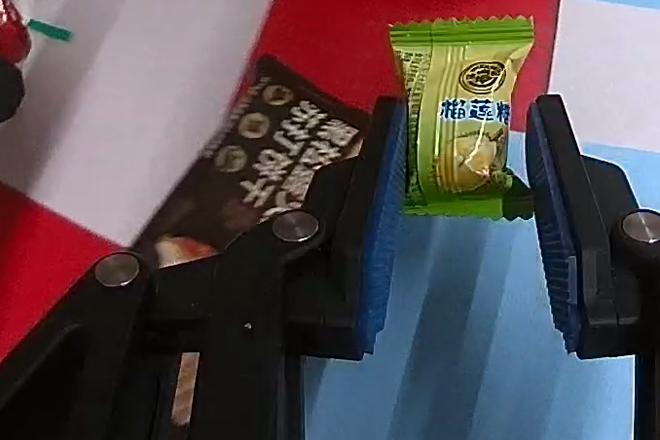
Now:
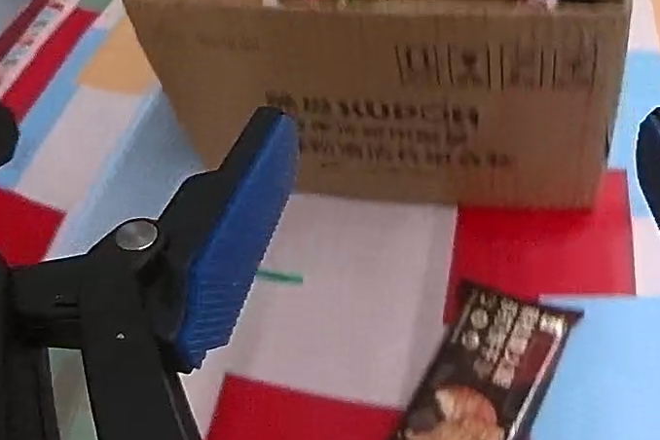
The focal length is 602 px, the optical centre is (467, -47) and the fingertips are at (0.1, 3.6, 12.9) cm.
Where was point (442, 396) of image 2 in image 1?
[167, 248]
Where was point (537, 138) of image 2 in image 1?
out of view
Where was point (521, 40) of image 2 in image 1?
out of view
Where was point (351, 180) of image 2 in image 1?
out of view
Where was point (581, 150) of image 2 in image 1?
out of view
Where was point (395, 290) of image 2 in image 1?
[166, 65]
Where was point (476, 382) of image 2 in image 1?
[219, 235]
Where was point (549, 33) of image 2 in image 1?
out of view
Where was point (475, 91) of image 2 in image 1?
out of view
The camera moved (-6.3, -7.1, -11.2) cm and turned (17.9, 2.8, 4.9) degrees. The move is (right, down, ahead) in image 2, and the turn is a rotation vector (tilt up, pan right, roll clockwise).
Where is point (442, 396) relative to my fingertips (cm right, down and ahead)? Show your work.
Same point in image 1: (167, 248)
Lens distortion: too large to triangulate
Depth ≈ 20.6 cm
Right of the camera ≈ -1.1 cm
Down from the camera ≈ 19.0 cm
From the fingertips = (right, down, depth) - fingertips = (-1.1, 19.0, 20.6) - (0.1, 3.6, 12.9) = (-1.2, 15.4, 7.7) cm
Is that point where the fingertips would close? no
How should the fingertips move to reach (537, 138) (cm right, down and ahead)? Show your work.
Same point in image 1: out of view, so can't triangulate
Depth ≈ 26.0 cm
Right of the camera ≈ 3.2 cm
Down from the camera ≈ 8.3 cm
From the fingertips = (right, down, depth) - fingertips = (3.2, 8.3, 26.0) - (0.1, 3.6, 12.9) = (3.1, 4.7, 13.1) cm
Is that point where the fingertips would close? no
